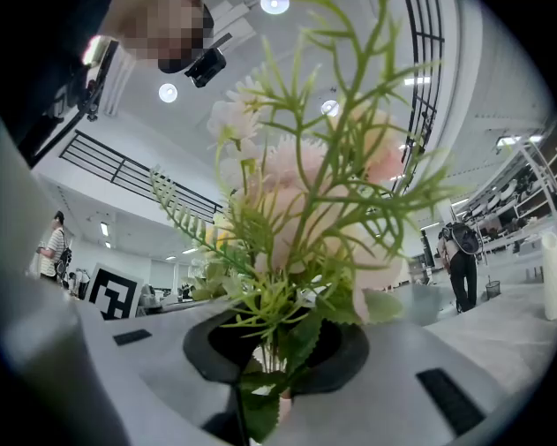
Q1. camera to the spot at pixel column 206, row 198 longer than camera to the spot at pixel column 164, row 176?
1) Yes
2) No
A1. 1

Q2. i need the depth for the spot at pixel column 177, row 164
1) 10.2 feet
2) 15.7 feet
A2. 1

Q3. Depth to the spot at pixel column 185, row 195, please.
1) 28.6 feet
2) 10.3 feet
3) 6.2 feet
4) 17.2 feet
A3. 2

